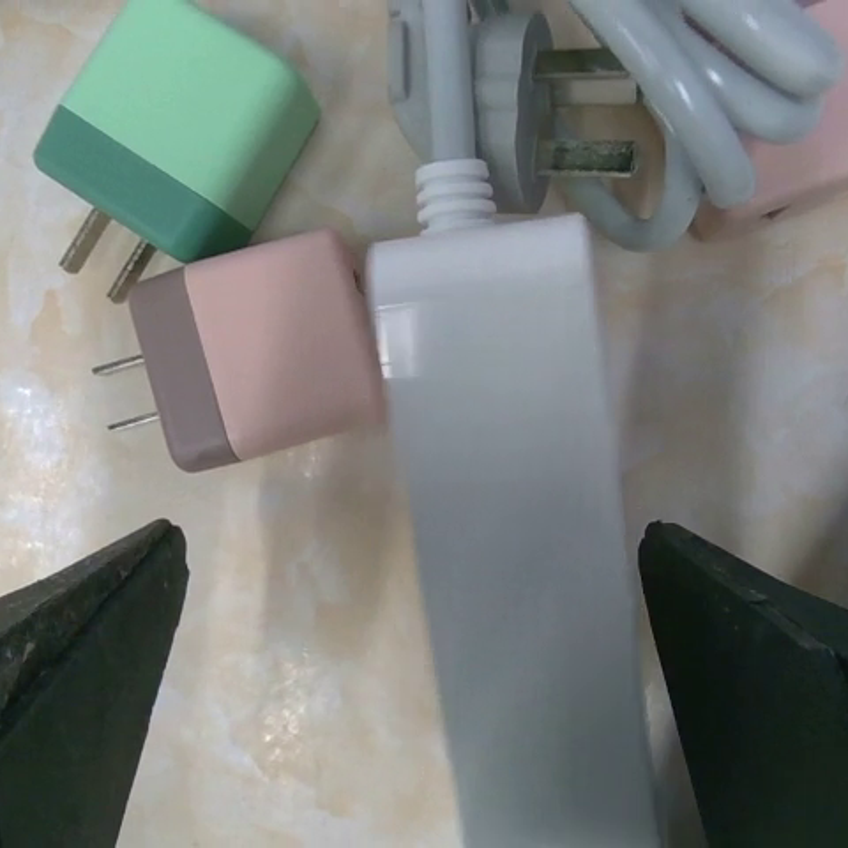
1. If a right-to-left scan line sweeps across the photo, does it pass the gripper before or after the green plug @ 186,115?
Before.
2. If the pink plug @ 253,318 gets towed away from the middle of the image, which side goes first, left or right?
Left.
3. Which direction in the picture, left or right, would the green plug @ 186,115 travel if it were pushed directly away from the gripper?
Left.
